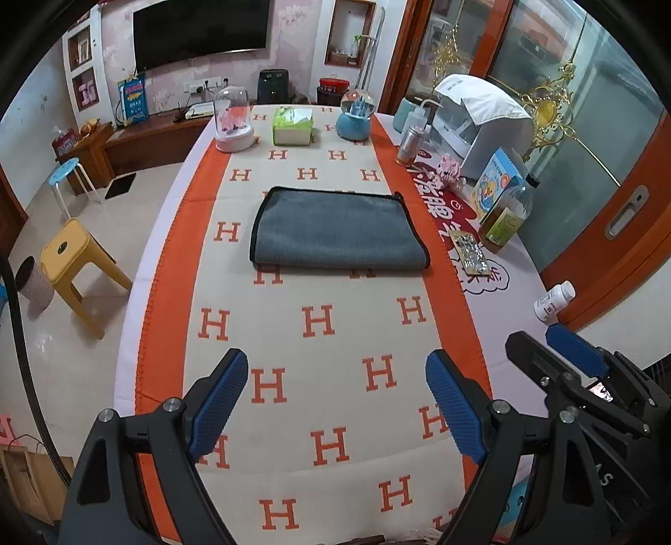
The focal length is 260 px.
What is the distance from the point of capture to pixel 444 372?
0.10 m

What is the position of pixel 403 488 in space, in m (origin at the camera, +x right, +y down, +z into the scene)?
(0.091, 0.268, 0.251)

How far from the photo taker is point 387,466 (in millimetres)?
266

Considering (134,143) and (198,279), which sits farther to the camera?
(134,143)

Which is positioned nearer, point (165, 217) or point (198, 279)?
point (198, 279)

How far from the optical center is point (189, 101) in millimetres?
1519

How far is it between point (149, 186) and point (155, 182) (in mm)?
59

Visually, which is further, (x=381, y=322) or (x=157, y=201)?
(x=157, y=201)

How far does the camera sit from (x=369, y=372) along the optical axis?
0.33 m

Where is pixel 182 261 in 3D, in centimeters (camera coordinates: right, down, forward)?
(-25.4, -3.8, 37.9)

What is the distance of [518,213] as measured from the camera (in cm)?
41.1

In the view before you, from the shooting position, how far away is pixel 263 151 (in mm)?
575

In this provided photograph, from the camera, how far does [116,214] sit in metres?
1.33

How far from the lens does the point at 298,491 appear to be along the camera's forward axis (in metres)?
0.24

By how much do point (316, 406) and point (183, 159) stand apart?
7.010 feet

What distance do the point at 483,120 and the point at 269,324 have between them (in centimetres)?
66.1

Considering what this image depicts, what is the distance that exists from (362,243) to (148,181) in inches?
79.07
